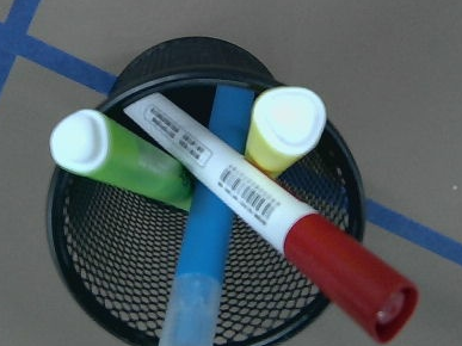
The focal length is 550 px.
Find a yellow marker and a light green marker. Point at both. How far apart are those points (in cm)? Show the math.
Yellow marker: at (289, 116), depth ≈ 13.2 cm
Light green marker: at (90, 143), depth ≈ 12.3 cm
Difference across the image ≈ 4.7 cm
Depth difference = 13.2 - 12.3 = 0.9 cm
Straight-line distance = sqrt(difference across the image^2 + depth difference^2) = sqrt(4.7^2 + 0.9^2) = 4.8 cm
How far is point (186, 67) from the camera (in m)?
0.167
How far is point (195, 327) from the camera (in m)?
0.135
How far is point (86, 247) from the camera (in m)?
0.195
